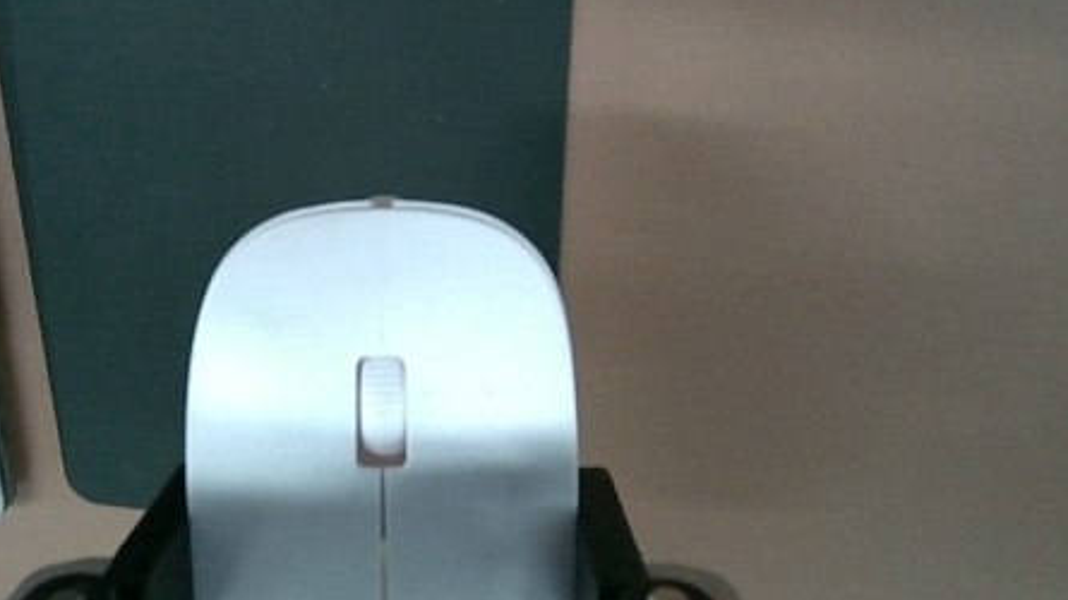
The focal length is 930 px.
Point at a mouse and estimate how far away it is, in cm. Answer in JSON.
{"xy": [382, 454], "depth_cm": 13.4}
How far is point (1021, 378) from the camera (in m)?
0.250
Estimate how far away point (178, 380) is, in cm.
29.1
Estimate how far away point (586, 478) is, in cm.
15.3
